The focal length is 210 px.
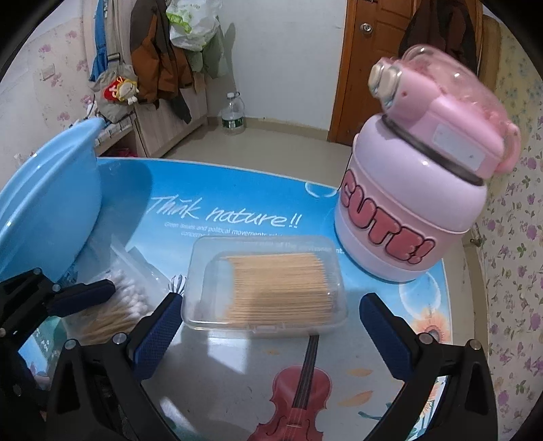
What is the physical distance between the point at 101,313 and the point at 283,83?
5.006 feet

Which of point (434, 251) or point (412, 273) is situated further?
point (412, 273)

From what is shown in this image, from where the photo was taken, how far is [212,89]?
51.07 inches

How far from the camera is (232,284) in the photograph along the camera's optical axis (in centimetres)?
14.2

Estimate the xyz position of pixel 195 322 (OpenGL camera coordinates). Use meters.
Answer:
(-0.051, -0.060, -0.122)

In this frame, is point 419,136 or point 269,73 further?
point 269,73

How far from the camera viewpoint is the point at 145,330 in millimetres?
70

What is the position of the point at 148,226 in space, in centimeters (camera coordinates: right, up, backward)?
(-11.8, 0.7, -17.3)

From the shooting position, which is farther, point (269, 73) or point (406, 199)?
point (269, 73)

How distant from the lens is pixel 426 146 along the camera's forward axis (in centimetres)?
7.6

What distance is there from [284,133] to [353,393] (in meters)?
1.591

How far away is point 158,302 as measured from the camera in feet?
0.416

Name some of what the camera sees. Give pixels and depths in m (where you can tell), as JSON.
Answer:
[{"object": "water bottle", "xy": [233, 115]}, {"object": "table", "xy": [238, 210], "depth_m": 0.189}]

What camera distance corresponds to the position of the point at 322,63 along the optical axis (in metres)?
0.964

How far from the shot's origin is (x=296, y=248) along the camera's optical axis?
0.539 ft

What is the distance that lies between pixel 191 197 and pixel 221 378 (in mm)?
168

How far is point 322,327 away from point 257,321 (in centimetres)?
4.2

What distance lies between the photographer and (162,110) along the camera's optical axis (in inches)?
38.64
